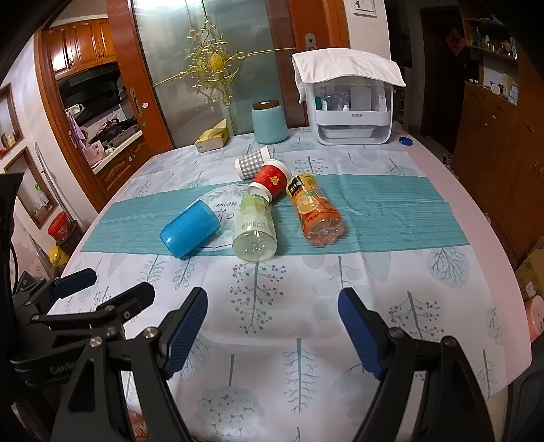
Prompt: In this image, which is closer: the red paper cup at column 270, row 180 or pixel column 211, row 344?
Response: pixel column 211, row 344

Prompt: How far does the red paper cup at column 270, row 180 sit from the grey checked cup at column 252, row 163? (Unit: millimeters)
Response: about 104 mm

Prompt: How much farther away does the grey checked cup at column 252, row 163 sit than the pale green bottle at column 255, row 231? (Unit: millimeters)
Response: about 176 mm

